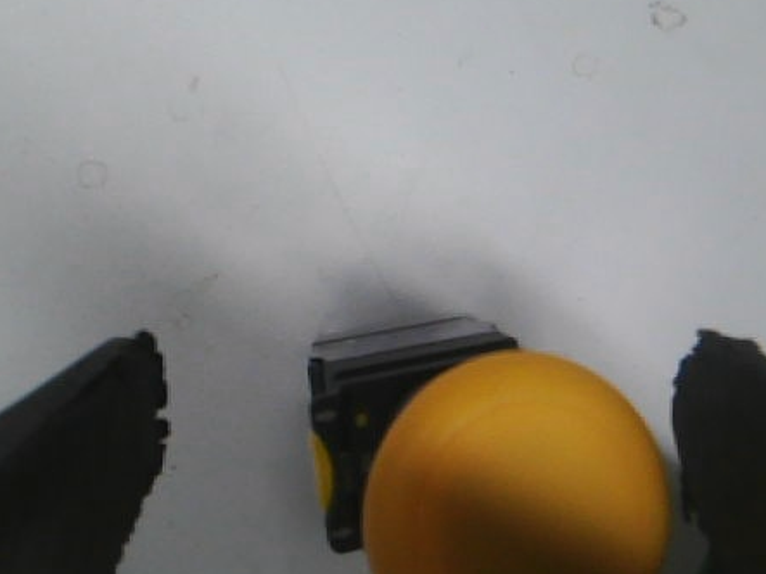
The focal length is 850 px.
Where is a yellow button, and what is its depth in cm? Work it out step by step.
Pixel: (519, 509)
Opposite edges: (365, 501), (668, 501)
Apparent size = 668 − 365 = 303 px
Physical size ≈ 3.7 cm
Distance = focal length × physical size / apparent size = 850 × 3.7 / 303 = 10.4 cm
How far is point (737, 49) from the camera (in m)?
0.199
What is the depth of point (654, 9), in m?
0.195
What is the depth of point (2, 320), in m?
0.157
